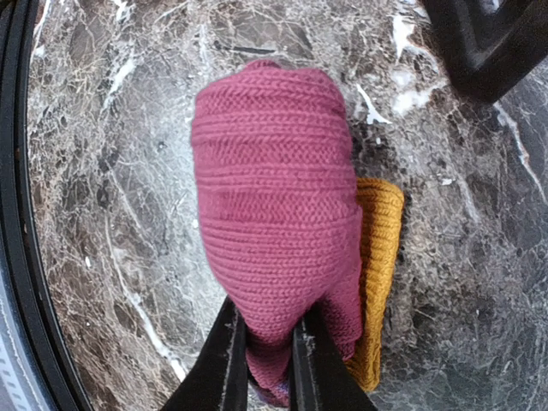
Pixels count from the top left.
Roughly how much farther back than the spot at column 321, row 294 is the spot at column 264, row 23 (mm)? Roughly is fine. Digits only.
35
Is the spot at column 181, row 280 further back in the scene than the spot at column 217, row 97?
yes
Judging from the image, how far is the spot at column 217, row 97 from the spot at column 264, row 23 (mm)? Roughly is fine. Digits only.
66
